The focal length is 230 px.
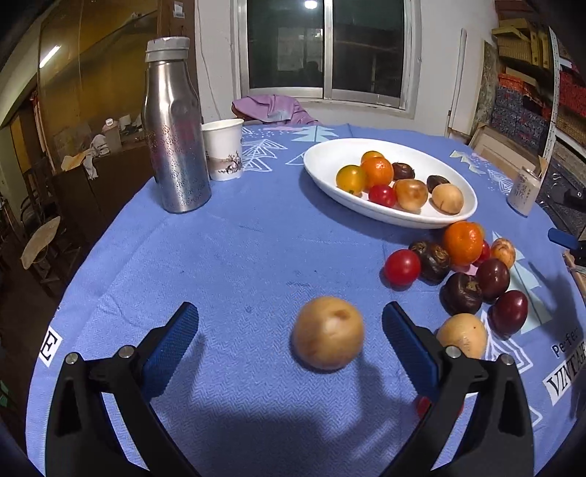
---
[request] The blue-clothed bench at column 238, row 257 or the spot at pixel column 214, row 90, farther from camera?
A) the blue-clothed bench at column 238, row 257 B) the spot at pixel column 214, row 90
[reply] B
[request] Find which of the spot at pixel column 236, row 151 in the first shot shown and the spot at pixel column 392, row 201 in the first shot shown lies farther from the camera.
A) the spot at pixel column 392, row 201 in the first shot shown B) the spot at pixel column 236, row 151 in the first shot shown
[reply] B
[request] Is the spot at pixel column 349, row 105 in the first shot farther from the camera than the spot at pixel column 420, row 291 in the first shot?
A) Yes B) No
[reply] A
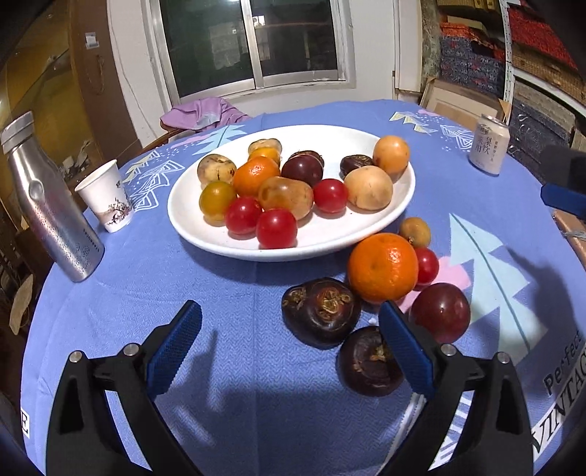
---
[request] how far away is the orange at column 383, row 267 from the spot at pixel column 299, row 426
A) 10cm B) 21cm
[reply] A
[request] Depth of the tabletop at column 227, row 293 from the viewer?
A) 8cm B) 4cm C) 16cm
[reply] C
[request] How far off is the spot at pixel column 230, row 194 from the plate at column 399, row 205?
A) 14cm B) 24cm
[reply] A
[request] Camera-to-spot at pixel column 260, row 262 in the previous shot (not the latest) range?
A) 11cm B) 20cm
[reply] B
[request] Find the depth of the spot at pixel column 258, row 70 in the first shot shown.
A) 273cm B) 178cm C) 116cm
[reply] C
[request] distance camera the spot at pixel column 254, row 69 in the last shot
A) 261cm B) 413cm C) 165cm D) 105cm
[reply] D
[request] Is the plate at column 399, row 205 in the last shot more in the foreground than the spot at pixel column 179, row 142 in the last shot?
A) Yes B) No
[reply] A
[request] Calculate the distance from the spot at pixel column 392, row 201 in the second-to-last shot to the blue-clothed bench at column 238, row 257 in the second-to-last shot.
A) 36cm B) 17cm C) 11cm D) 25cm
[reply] B
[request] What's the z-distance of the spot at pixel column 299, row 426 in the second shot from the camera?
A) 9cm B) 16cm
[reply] A
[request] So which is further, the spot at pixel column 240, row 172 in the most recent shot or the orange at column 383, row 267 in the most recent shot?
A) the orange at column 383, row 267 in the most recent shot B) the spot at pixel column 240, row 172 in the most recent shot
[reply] B
